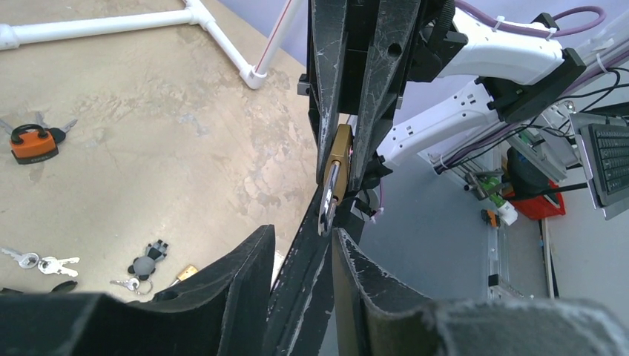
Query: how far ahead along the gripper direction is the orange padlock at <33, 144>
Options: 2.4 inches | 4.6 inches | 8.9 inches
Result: 8.9 inches
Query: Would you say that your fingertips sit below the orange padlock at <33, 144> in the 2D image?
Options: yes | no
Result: yes
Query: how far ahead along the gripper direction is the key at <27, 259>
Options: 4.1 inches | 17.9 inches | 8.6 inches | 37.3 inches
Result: 4.1 inches
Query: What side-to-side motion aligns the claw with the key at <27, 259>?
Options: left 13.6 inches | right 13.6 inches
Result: left 13.6 inches
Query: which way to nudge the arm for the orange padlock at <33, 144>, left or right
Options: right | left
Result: left
